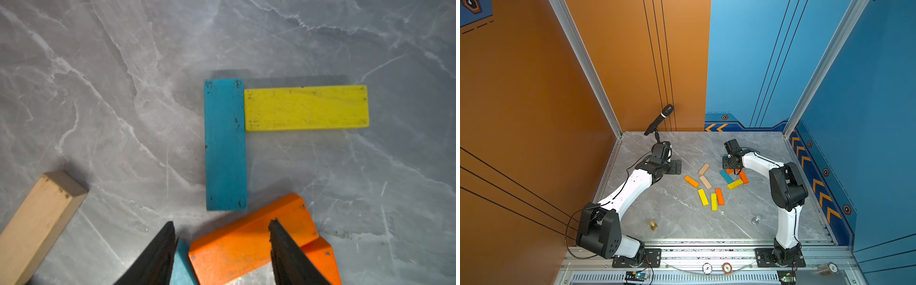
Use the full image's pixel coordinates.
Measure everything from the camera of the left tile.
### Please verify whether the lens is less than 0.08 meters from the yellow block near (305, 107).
Nope.

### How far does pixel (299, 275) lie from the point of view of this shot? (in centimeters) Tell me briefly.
Pixel (299, 275) has a depth from the camera of 6.1 centimeters.

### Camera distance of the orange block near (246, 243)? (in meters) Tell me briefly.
Relative to the camera, the orange block near (246, 243) sits at a depth of 0.116 meters.

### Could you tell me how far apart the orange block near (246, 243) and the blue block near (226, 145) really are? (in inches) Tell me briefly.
The orange block near (246, 243) and the blue block near (226, 145) are 2.7 inches apart.

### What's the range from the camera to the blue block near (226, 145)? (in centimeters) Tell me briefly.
The z-distance from the camera to the blue block near (226, 145) is 11.8 centimeters.

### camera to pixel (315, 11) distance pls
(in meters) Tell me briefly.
Pixel (315, 11) lies at roughly 0.136 meters from the camera.

